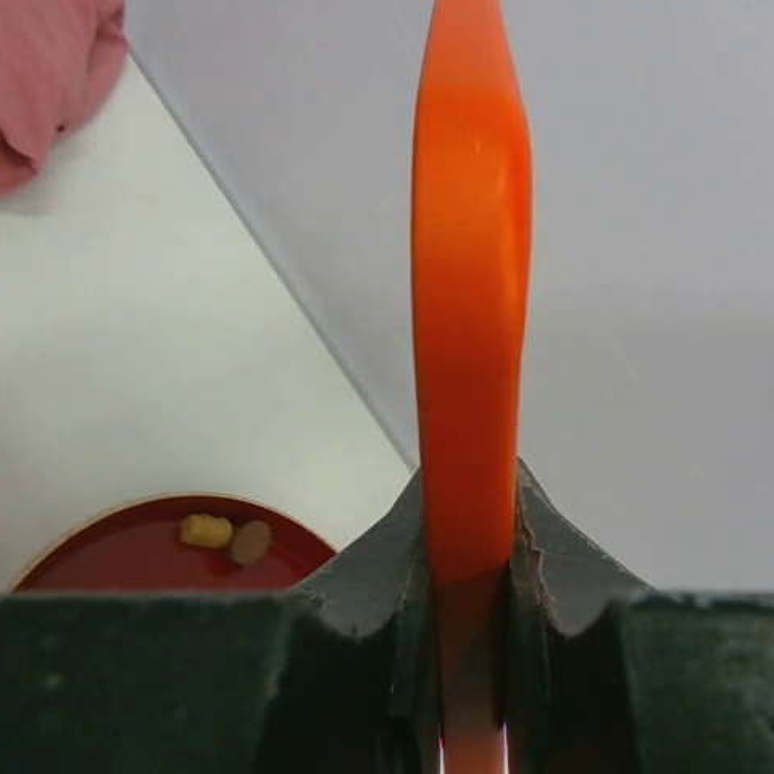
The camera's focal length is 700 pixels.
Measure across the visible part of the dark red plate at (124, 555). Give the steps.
True size: about 18.3 cm
Edges: (60, 542), (324, 542)
Size in pixels = 324 - 60 = 264 px
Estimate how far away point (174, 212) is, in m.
0.619
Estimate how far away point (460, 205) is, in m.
0.067
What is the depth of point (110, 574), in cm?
41.9
